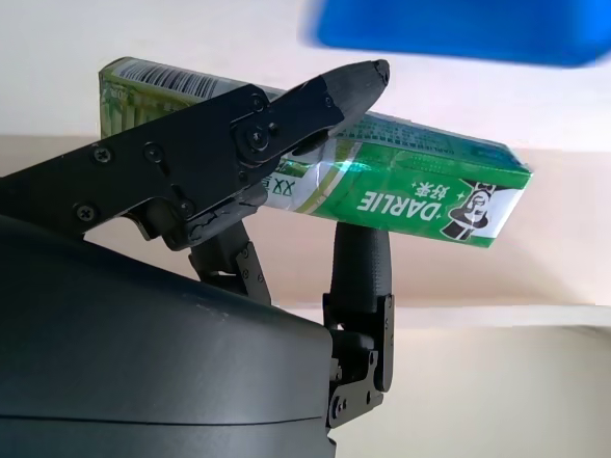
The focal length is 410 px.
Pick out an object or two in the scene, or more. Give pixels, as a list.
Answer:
- box (410, 186)

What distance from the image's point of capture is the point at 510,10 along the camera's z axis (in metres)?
0.214

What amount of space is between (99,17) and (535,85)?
379 mm

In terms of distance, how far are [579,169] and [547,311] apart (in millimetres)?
385

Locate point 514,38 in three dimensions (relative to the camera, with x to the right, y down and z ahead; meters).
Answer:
(0.112, -0.101, 0.215)

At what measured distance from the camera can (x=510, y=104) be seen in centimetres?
42.8

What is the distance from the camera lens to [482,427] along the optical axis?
0.850 meters

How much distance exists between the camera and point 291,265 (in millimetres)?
940

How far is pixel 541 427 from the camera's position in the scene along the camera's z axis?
850 mm

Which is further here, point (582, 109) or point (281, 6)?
point (582, 109)

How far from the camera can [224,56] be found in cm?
32.9

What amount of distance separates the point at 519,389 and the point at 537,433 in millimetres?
90

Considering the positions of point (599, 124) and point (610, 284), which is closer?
point (599, 124)

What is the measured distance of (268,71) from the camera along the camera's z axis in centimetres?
35.3

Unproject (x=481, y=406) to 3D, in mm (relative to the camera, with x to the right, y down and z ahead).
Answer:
(370, 374, 858)

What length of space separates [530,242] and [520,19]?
2.715 ft

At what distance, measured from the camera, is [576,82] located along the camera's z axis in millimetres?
389

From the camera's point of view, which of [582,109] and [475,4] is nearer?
[475,4]
